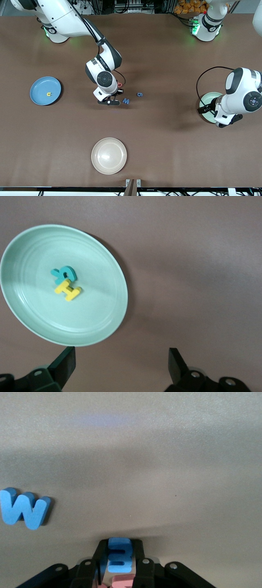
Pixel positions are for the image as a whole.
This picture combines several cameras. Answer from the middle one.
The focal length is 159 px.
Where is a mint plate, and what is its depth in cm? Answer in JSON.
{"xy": [102, 318], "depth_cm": 27.9}
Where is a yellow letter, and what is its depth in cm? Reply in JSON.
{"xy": [67, 290], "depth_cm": 25.6}
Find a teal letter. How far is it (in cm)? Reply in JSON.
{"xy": [63, 273], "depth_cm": 24.9}
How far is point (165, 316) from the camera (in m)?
0.278
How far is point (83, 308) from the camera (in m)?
0.277
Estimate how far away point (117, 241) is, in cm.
23.6
